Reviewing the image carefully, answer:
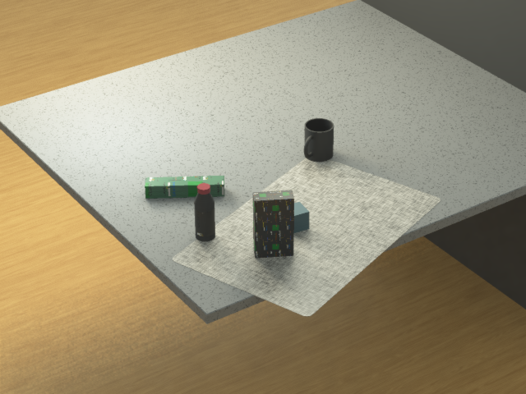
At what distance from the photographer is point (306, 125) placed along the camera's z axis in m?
3.688

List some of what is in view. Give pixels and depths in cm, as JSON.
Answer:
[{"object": "mug", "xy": [319, 139], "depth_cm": 364.8}, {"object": "box", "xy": [274, 224], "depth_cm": 326.7}]

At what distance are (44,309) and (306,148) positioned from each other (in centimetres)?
114.6

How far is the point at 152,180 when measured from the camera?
3541 millimetres

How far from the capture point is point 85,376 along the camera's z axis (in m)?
4.056

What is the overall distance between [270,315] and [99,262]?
2.038ft

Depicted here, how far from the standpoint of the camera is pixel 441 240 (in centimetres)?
457.2

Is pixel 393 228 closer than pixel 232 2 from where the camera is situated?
Yes

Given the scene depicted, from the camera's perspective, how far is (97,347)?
4168 mm

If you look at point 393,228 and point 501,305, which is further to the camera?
point 501,305

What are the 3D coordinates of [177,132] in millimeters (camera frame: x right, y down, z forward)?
(-232, -174, 3822)

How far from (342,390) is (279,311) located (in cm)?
41.0

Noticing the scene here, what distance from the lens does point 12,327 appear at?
425.4 cm

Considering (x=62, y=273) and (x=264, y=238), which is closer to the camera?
(x=264, y=238)

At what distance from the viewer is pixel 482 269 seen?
174.69 inches

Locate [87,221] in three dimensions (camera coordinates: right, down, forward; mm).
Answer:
(-589, 81, 4744)

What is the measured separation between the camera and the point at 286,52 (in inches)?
166.49

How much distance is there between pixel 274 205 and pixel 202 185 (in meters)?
0.195
